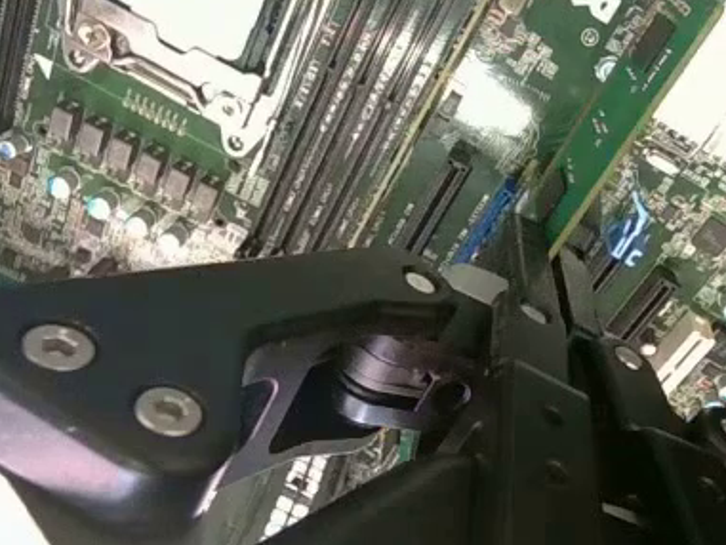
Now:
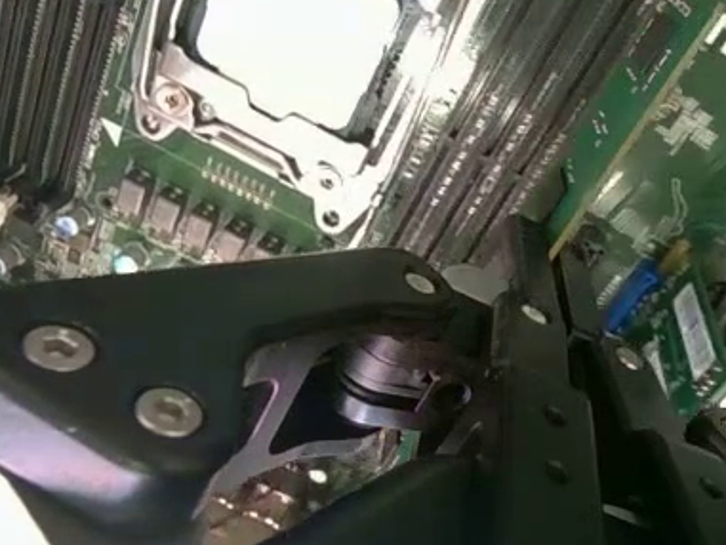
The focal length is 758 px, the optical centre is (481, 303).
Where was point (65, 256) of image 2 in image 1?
[8, 180]
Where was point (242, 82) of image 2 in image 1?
[151, 19]
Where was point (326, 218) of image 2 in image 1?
[231, 143]
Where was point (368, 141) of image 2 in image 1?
[261, 72]
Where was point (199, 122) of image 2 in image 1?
[116, 56]
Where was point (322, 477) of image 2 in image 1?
hidden
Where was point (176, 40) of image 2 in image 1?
out of view
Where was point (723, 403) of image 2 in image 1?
hidden
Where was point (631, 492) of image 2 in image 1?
on the gripper
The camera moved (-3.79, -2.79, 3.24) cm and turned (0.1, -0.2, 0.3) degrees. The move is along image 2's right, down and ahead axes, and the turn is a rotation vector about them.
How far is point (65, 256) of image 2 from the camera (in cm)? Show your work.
Same point in image 1: (8, 180)
Lens distortion: small
Without the rotation = (8, 180) rotated by (-0.1, 0.2, -0.3) degrees = (11, 184)
Shift in y = 184 - 256 = -72 px
Pixels from centre = 184 - 303 = -119 px
Depth = (focal length * move down - pixels from centre * move ahead) / shift = (758 * (-2.79) - (-119) * 3.24) / (-72) = (-2114.82 - (-385.56)) / (-72) = -1729.26 / (-72) = 24.0 cm
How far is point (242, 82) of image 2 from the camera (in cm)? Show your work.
Same point in image 1: (151, 19)
Lens distortion: small
Without the rotation = (151, 19) rotated by (-0.1, 0.2, -0.3) degrees = (153, 23)
Shift in x = 153 - 242 = -89 px
Pixels from centre = 153 - 481 = -328 px
Depth = (focal length * move right - pixels from centre * move ahead) / shift = (758 * (-3.79) - (-328) * 3.24) / (-89) = (-2872.82 - (-1062.72)) / (-89) = -1810.1 / (-89) = 20.3 cm
